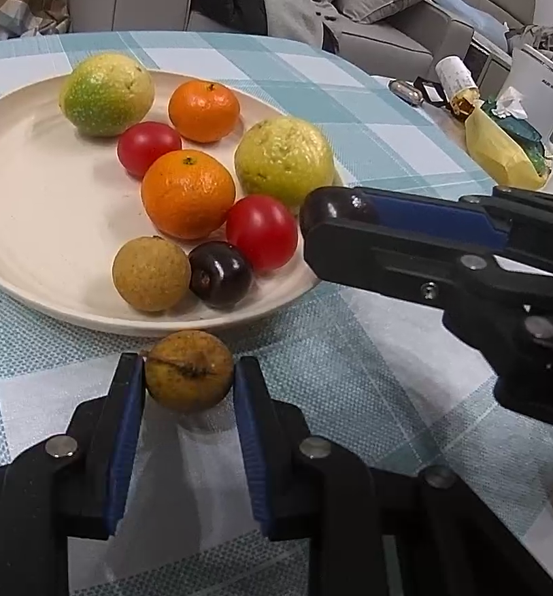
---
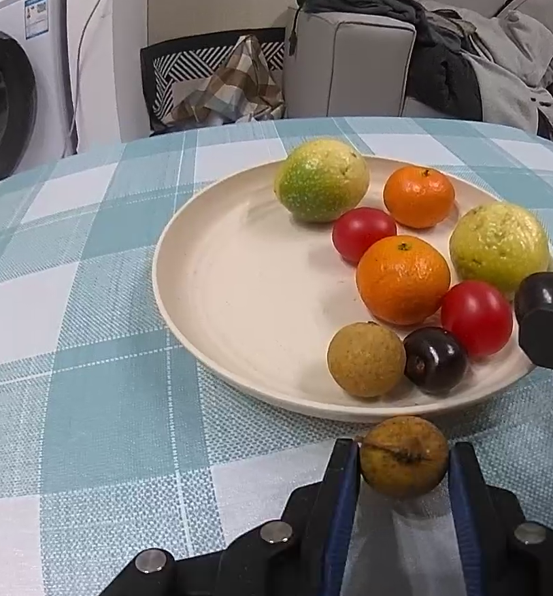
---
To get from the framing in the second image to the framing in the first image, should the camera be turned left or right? right
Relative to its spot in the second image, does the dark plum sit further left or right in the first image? left
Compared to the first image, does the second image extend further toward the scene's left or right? left
